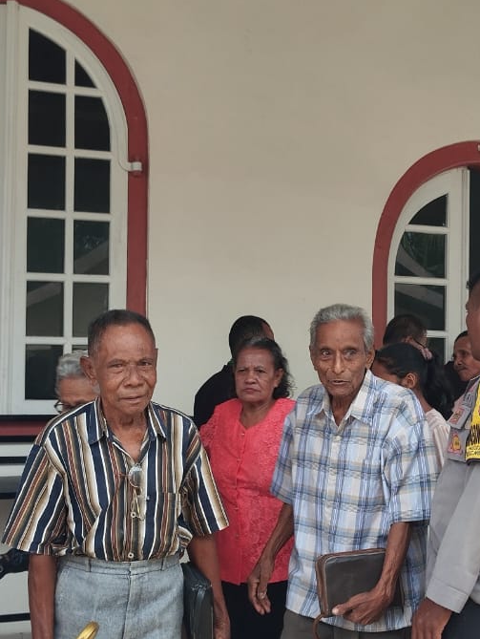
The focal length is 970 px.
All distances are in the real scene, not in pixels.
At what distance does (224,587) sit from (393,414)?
104 centimetres

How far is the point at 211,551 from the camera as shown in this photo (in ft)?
8.16

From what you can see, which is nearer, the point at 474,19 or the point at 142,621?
the point at 142,621

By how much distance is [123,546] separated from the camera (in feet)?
7.37

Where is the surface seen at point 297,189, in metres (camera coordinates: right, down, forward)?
(0.33, -0.73, 5.52)

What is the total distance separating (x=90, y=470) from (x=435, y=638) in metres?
0.93

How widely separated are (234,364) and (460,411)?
135 cm

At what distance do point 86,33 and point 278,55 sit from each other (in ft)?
3.56

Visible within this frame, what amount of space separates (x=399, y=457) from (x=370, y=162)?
3.36m

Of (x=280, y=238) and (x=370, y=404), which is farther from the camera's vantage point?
(x=280, y=238)

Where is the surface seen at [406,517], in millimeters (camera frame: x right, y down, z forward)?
(450, 533, 2566)

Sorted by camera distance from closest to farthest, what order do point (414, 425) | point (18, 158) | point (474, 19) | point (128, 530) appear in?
point (128, 530) < point (414, 425) < point (18, 158) < point (474, 19)

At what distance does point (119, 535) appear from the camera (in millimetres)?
2237

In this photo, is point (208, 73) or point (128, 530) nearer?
point (128, 530)

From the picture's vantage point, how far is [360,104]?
5689 millimetres

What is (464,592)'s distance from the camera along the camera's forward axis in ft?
7.27

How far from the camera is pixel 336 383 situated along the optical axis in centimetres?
266

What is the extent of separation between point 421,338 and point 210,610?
2.76 meters

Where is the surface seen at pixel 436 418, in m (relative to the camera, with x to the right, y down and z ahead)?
(0.66, 0.34, 3.23)

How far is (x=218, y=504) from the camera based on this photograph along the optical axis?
8.05ft

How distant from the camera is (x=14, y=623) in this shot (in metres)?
4.90

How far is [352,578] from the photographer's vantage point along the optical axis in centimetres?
252

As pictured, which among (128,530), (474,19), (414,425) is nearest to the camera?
(128,530)
